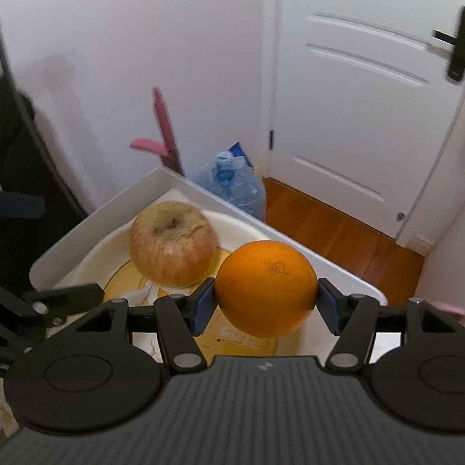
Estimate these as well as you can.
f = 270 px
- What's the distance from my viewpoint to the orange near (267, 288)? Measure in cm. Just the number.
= 11.6
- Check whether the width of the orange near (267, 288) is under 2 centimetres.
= Nope.
